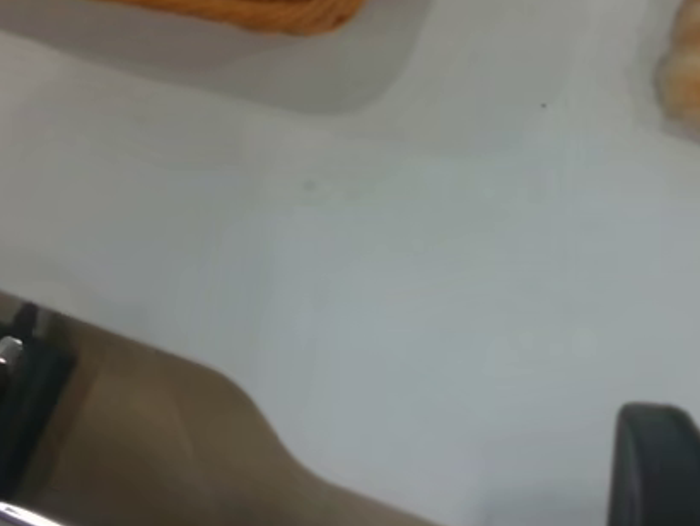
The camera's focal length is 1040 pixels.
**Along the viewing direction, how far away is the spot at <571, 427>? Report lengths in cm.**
40.1 cm

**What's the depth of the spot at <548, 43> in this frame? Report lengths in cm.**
43.1 cm

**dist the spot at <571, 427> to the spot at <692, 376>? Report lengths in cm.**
5.1 cm

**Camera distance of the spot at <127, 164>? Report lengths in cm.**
43.7 cm

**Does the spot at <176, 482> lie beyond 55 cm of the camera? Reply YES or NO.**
YES

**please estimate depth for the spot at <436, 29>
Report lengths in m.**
0.436 m

